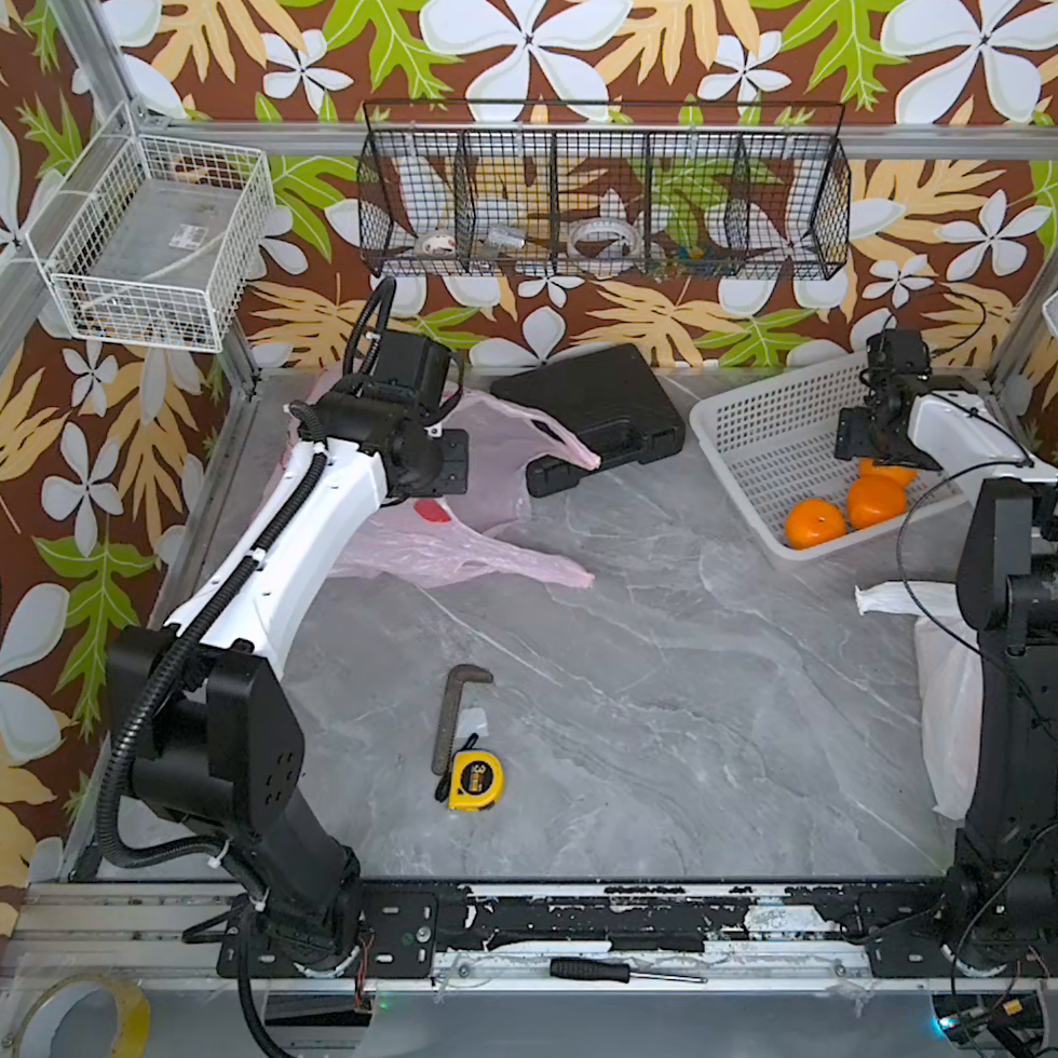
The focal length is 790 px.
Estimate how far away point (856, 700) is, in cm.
90.6
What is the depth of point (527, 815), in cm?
83.2
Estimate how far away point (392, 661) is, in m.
0.945
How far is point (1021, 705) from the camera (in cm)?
63.8
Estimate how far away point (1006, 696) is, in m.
0.641
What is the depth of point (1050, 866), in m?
0.657
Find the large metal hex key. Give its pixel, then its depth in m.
(458, 676), 0.915 m
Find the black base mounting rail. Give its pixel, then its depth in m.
(903, 926), 0.747 m
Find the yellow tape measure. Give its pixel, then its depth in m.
(477, 783), 0.823 m
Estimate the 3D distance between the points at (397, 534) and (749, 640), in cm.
43.5
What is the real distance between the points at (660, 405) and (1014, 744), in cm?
61.8
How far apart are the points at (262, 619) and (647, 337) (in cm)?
85.4
